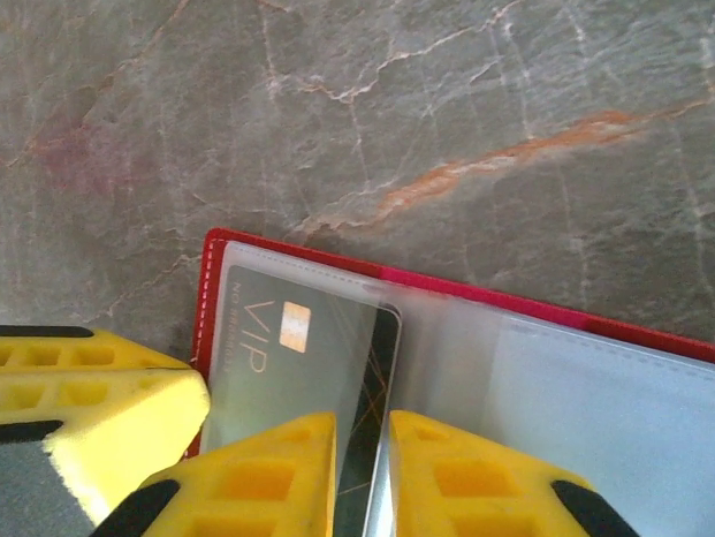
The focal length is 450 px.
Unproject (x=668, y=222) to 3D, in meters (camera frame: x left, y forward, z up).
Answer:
(-0.053, 0.075, 0.008)

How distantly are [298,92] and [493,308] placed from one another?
7.5 centimetres

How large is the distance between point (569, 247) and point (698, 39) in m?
0.039

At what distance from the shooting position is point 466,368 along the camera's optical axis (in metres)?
0.090

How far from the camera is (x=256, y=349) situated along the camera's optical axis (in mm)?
119

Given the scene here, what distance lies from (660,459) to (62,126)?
229 millimetres

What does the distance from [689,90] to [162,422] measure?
0.130 meters

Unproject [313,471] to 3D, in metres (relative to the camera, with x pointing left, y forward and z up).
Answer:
(0.007, 0.068, -0.030)

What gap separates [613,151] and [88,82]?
18.9cm

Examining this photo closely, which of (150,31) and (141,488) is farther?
(150,31)

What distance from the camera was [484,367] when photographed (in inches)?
3.46

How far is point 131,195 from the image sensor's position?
16.2 cm

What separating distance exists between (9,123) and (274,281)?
194mm

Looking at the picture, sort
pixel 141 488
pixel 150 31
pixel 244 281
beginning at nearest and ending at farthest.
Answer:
pixel 141 488, pixel 244 281, pixel 150 31

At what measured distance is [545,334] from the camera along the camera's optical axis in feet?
0.271

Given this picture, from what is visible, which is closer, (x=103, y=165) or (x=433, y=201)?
(x=433, y=201)

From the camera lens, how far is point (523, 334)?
0.085 metres

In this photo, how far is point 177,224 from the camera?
14.8 centimetres

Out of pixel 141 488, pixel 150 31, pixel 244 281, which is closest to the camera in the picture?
pixel 141 488

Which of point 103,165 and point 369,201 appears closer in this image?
point 369,201

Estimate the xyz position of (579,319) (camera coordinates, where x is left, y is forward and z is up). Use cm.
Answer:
(-4.1, 8.2, -0.9)

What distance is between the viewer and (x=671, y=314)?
0.246 feet

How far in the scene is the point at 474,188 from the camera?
9.3 cm
